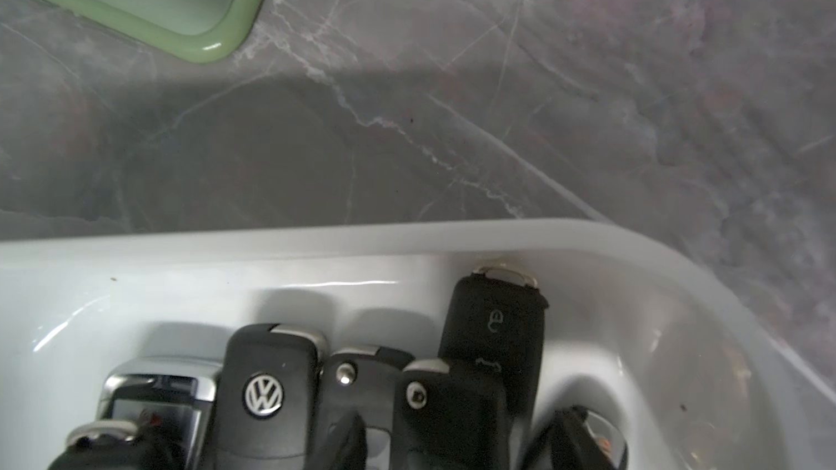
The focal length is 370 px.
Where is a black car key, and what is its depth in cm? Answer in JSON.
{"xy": [450, 414], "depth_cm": 10.9}
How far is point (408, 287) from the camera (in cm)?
13.4
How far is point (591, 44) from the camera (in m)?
0.141
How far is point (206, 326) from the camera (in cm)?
13.9
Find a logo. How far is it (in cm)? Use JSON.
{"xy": [265, 388], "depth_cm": 12.3}
